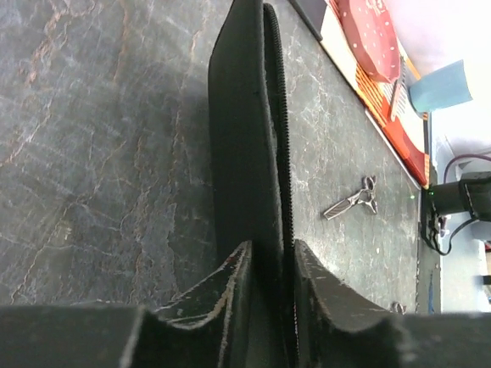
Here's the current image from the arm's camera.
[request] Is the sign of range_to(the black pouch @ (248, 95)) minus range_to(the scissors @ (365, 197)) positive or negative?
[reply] Negative.
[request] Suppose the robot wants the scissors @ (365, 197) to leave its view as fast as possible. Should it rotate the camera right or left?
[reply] Left.
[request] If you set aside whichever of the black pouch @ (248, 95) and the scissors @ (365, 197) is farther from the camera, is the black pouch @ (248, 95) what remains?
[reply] Yes.
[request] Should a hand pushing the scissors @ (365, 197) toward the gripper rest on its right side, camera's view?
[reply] Yes.
